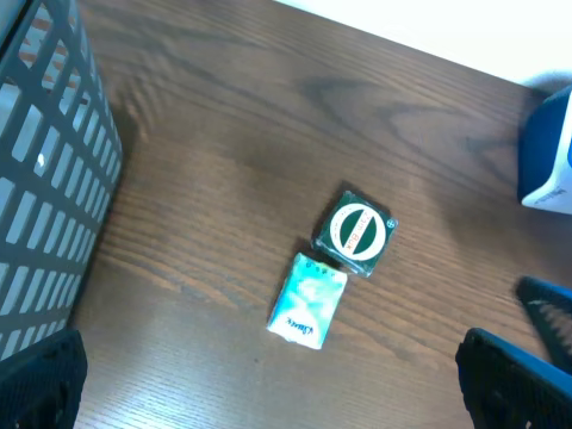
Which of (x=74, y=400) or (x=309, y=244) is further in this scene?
(x=309, y=244)

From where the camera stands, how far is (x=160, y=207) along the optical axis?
384 millimetres

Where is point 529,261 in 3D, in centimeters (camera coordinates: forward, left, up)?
(43.0, -26.5, -5.1)

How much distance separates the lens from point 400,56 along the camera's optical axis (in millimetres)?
468

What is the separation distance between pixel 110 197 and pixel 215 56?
199 millimetres

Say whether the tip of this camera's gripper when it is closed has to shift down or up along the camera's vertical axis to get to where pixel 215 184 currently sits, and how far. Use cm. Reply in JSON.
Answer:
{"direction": "up", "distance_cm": 6.5}

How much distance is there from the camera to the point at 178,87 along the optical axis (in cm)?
41.7

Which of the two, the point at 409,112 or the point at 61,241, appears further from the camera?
the point at 409,112

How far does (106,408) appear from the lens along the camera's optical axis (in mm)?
336

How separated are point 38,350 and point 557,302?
25.6cm

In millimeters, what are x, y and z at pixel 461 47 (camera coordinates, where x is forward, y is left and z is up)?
(453, -202, 193)

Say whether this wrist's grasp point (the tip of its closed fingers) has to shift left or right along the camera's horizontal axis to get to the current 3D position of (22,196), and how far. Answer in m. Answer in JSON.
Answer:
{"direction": "left", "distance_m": 0.127}

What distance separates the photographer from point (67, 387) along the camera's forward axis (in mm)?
89

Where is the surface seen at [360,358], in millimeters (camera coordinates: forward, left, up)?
(380, -72, -140)

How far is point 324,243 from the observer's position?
1.228 ft

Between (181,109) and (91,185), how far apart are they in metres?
0.159

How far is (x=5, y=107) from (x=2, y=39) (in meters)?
0.045

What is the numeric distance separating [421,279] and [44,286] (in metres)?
0.341

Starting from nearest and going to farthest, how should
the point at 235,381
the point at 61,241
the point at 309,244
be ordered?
the point at 61,241 → the point at 235,381 → the point at 309,244

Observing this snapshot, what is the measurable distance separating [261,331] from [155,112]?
9.94 inches

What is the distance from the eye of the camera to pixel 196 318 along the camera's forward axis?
36.5 centimetres

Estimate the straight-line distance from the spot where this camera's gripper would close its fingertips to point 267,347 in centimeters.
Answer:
29.0

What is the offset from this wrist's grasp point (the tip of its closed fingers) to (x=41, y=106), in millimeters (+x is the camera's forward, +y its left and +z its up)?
(87, 114, 86)

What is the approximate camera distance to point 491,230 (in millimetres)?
433

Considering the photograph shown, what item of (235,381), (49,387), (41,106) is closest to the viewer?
(49,387)

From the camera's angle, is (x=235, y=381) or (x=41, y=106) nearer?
(x=41, y=106)

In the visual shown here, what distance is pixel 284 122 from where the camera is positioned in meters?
0.426
